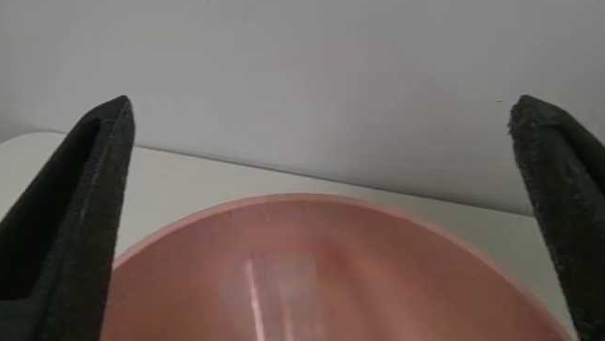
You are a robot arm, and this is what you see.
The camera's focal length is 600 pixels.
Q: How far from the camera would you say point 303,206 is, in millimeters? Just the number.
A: 188
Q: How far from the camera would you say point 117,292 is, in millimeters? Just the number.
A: 171
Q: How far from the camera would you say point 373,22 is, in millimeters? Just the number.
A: 215
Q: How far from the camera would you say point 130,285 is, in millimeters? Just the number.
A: 174
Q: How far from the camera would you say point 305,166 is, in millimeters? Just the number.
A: 287
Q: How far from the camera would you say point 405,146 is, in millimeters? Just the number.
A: 267
